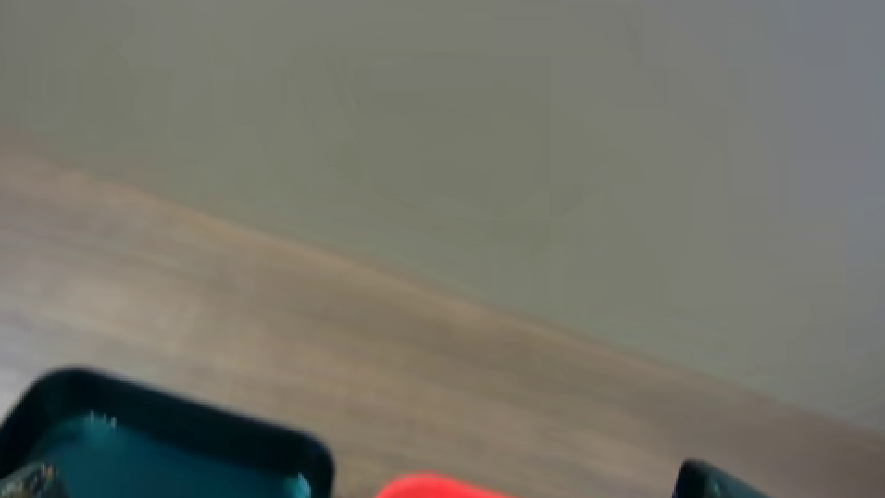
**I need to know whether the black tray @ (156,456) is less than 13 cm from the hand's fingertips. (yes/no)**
No

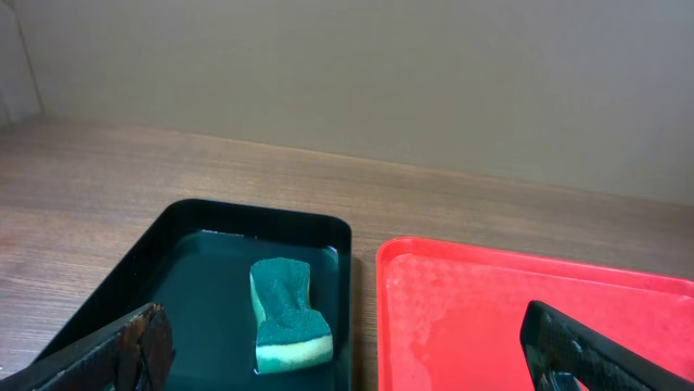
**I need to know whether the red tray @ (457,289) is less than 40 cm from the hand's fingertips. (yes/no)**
Yes

